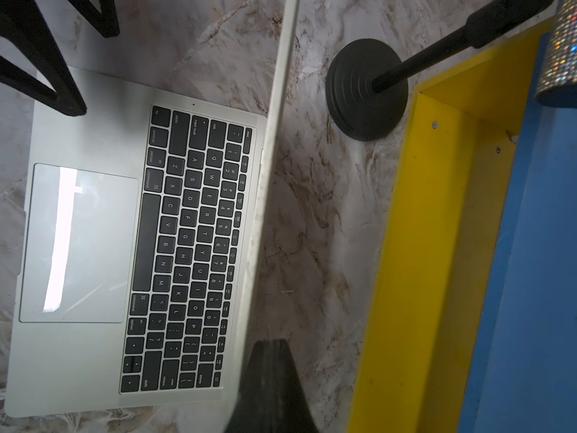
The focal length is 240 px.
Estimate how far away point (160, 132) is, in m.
0.247
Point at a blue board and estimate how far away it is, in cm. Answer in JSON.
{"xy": [549, 337], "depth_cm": 22.1}
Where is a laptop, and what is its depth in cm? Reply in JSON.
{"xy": [148, 176], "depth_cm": 24.7}
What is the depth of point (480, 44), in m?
0.185
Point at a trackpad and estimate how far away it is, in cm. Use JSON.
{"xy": [80, 230], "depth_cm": 23.5}
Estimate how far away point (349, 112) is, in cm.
29.1
